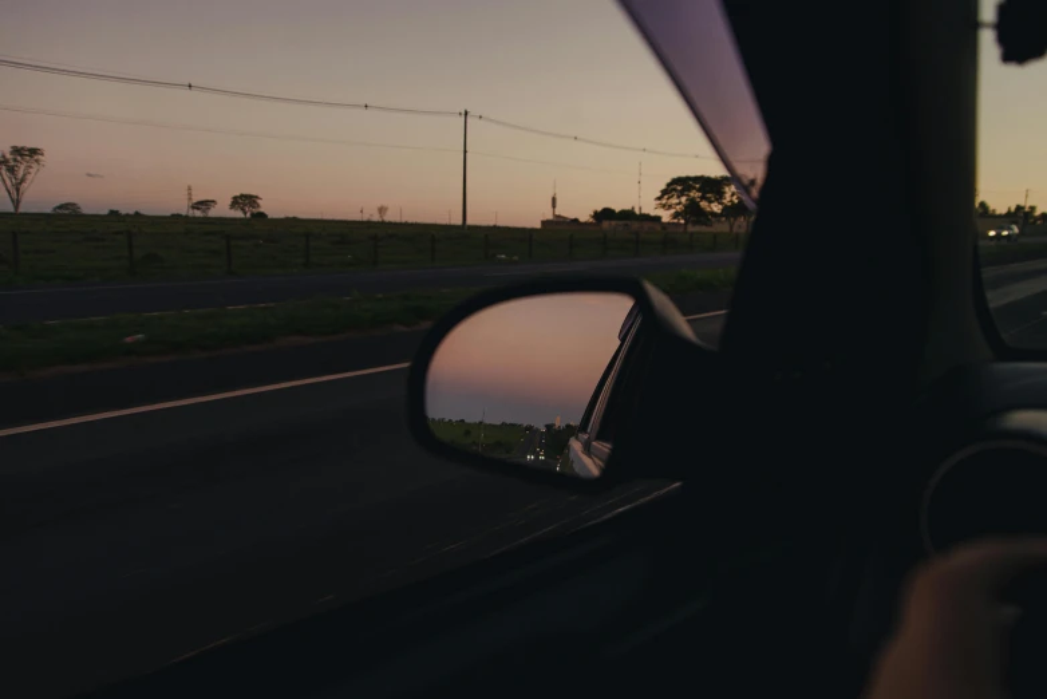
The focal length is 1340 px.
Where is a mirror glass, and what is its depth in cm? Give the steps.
Location: (533, 380)
Edge pixels: (431, 429), (637, 319)
Size in pixels = sqrt((637 - 431)^2 + (429 - 319)^2) = 234 px
True size ≈ 18.6 cm
Distance = focal length * true size / size in pixels = 1340 * 18.6 / 234 = 106.5 cm
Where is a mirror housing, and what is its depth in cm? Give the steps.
Location: (635, 384)
Edge pixels: (410, 382), (710, 387)
Size in pixels = sqrt((710 - 410)^2 + (387 - 382)^2) = 300 px
True size ≈ 21.1 cm
Distance = focal length * true size / size in pixels = 1340 * 21.1 / 300 = 94.2 cm
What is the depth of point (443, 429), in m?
1.04
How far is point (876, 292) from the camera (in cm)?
95.3
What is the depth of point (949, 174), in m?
0.96
